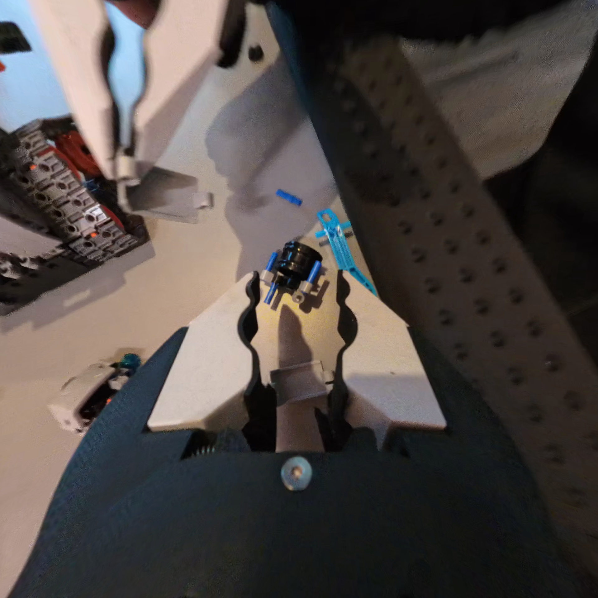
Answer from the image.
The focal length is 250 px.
(1) Work out which of point (153,84) and the black wheel near (296,263) is closer to the camera. Answer in a sentence.
Solution: The nearer to the camera, of point (153,84) and the black wheel near (296,263), is point (153,84).
(2) Work out which of point (466,188) and point (41,405) is closer to the camera. Answer in a sentence.
Solution: The nearer to the camera, of point (466,188) and point (41,405), is point (466,188).
(3) How much is the distance from the black wheel near (296,263) to point (466,188)? Answer in a sentence.
Solution: The Euclidean distance from the black wheel near (296,263) to point (466,188) measures 0.132m.
(4) Depth of point (576,401) from the viewer? Answer in a sentence.
Solution: The camera is separated from point (576,401) by 0.141m.
(5) Please tell me the depth of point (293,363) as seen from the camera. Answer in a sentence.
Solution: In camera coordinates, point (293,363) has a depth of 0.187m.
(6) Distance of point (540,320) from camera < 0.4m?
Solution: Yes
(7) Depth of point (522,353) from the viewer? Answer in a sentence.
Solution: The range from the camera to point (522,353) is 0.150m.
